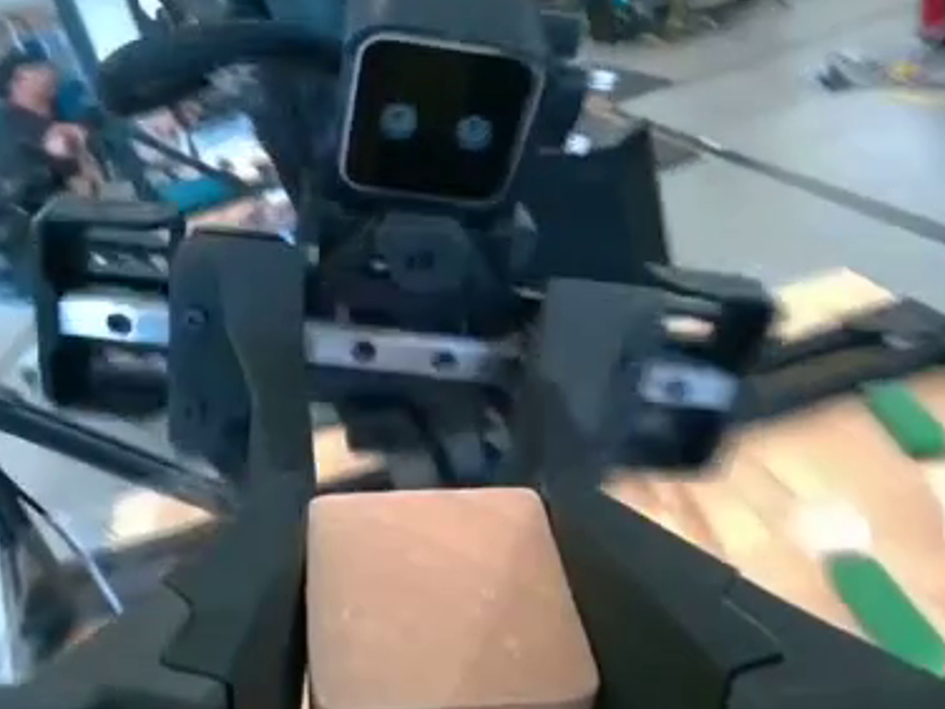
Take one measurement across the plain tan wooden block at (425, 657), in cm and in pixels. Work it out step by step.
Actual size ≈ 2.9 cm
Opposite edges: (310, 657), (591, 657)
Size in the image = 591 - 310 = 281 px
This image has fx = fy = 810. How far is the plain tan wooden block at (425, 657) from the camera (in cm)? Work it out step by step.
Depth = focal length * actual size / size in the image = 810 * 2.9 / 281 = 8.4 cm
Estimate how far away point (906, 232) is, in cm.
248.2
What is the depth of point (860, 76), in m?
3.763
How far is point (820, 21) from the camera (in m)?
4.865
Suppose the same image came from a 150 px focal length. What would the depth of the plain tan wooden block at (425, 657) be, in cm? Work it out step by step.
Depth = focal length * actual size / size in the image = 150 * 2.9 / 281 = 1.5 cm
